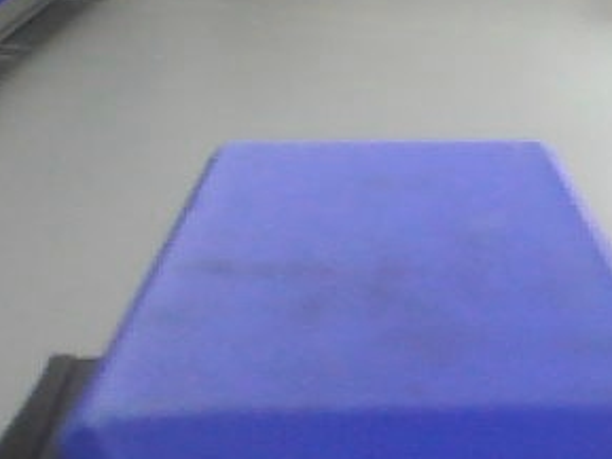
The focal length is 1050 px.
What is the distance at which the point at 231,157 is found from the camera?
12.0 centimetres

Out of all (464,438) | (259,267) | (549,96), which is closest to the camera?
(464,438)

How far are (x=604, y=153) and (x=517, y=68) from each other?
1.747 feet

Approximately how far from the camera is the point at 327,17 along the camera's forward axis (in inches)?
127.44

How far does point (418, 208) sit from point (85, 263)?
1996mm

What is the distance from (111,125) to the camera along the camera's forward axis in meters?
2.569

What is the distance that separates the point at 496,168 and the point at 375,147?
17mm

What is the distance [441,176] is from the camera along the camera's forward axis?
0.373ft

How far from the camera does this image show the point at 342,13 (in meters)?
3.276

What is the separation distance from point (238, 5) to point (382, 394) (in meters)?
3.353

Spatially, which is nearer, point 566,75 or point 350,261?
point 350,261

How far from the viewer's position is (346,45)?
3.049m

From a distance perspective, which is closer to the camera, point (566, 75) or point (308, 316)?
point (308, 316)

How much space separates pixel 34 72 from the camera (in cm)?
284.2

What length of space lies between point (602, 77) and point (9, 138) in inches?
61.88

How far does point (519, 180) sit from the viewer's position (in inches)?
4.32

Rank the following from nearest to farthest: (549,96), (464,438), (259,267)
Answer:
(464,438), (259,267), (549,96)

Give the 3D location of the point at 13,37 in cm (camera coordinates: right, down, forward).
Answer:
(-83.6, -55.7, 306.5)

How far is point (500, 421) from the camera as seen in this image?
7.3 cm

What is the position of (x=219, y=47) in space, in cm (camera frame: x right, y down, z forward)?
(-25.1, -52.6, 302.0)

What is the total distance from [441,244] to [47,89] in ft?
9.051

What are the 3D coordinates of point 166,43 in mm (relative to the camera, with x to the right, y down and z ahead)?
(-405, -541, 3048)
